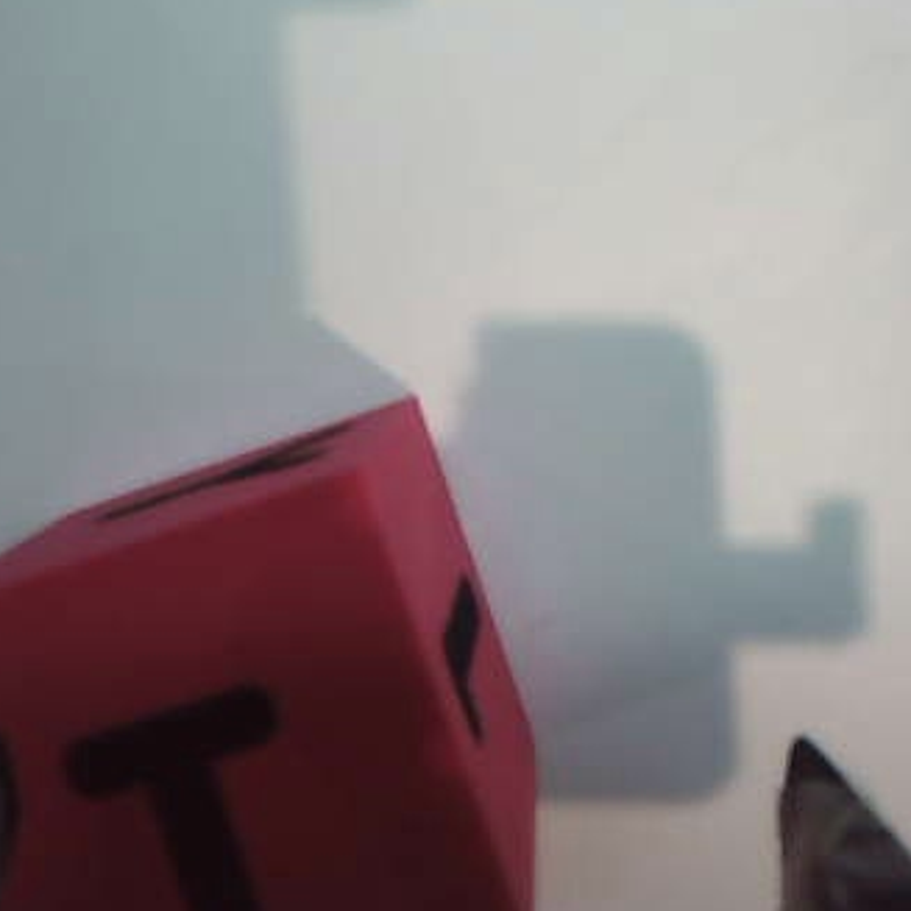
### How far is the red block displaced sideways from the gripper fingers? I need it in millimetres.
16 millimetres left

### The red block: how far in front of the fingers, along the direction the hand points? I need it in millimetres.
21 millimetres

